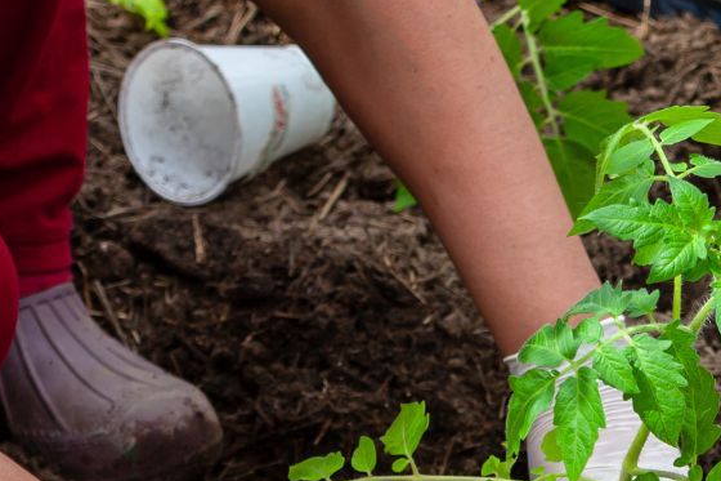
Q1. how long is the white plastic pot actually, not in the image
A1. 0.14 metres

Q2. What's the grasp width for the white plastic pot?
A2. 0.09 metres

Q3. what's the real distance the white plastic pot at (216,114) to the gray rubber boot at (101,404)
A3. 0.26 metres

